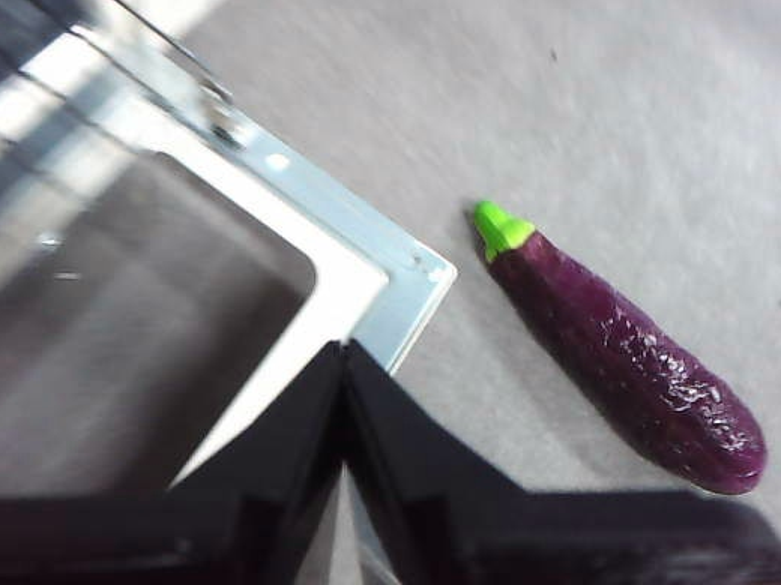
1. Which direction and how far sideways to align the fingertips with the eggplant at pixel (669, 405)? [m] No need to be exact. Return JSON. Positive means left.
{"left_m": -0.14}
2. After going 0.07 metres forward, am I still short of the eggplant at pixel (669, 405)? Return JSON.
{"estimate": true}
